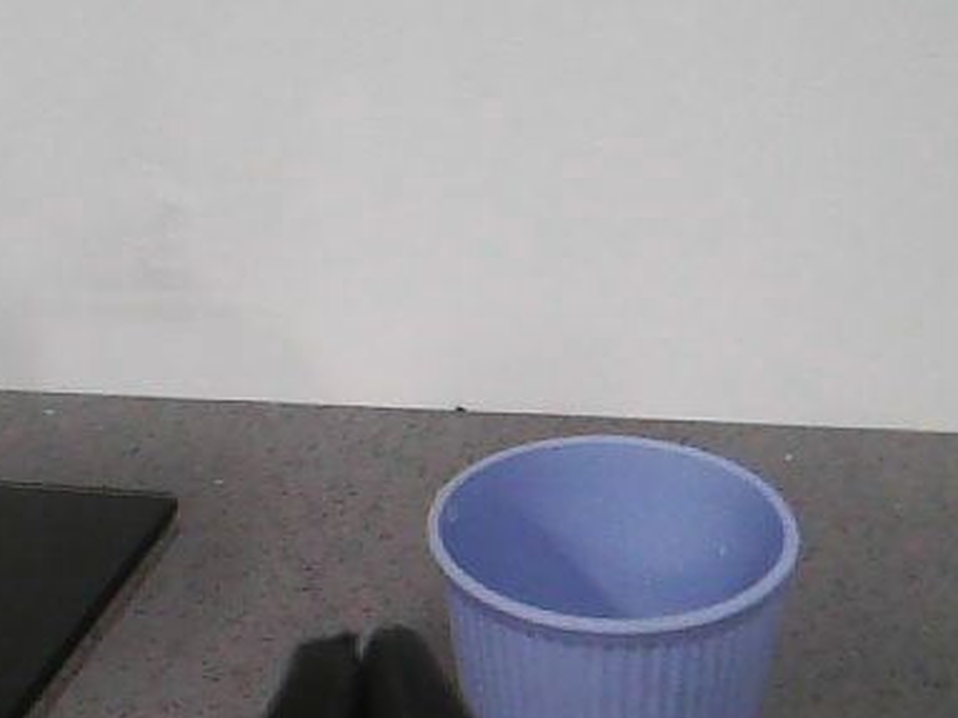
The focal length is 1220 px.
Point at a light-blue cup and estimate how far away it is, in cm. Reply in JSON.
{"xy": [616, 569], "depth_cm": 32.0}
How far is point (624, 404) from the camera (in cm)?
56.4
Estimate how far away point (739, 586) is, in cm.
28.8
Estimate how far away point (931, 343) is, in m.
0.520
